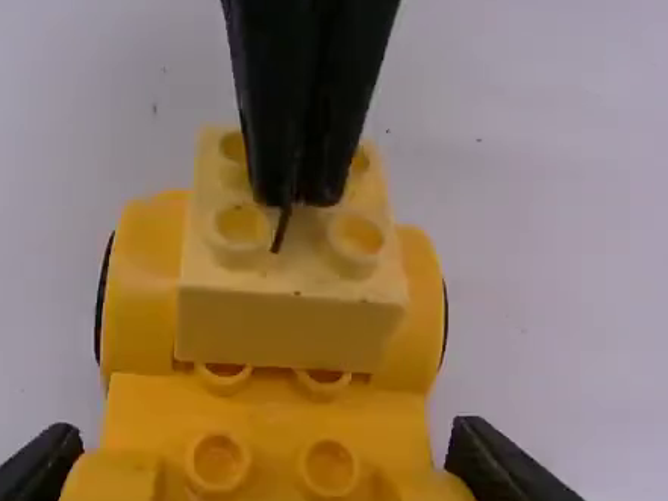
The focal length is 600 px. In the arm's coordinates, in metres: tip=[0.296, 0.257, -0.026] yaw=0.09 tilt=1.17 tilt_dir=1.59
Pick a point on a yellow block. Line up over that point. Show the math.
Yellow block: at (318, 304)
Spot straight below the gripper: (272, 454)
Error right in the picture ≈ 0.003 m
Error up in the picture ≈ 0.012 m
Picture right, in the arm's axes = (cos(yaw), sin(yaw)) = (cos(0.09), sin(0.09)) = (0.996, 0.090)
Picture up, in the arm's axes = (-sin(yaw), cos(yaw)) = (-0.090, 0.996)
Move = error right * picture right + error up * picture up = 0.003 * (0.996, 0.090) + 0.012 * (-0.090, 0.996) = (0.002, 0.012) m
New position = tip + move = (0.296, 0.257) + (0.002, 0.012) = (0.298, 0.269) m
Distance to move = sqrt(0.002^2 + 0.012^2) = 0.012 m
Already lined up (within 0.02 m)? 0.012 < 0.02, so yes
